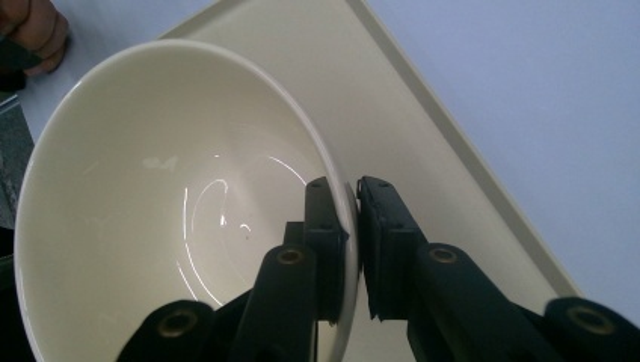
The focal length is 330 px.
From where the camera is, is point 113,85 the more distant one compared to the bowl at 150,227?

no

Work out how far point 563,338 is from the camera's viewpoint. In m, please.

0.051 m

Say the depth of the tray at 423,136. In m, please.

0.232 m

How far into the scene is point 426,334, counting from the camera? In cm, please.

6.4 cm

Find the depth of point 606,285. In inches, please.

7.9 in

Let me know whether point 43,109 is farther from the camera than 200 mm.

yes

